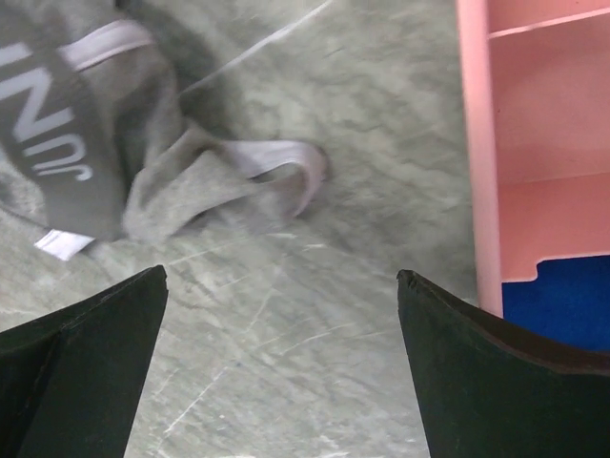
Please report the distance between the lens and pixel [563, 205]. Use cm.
About 16.1 cm.
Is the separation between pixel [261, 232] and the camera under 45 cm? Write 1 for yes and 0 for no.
1
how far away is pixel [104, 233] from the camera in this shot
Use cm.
About 19.8 cm.
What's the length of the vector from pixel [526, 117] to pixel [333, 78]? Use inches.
About 3.1 in.
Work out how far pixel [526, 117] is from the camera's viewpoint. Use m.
About 0.161 m.
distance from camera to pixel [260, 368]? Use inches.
About 9.6 in.
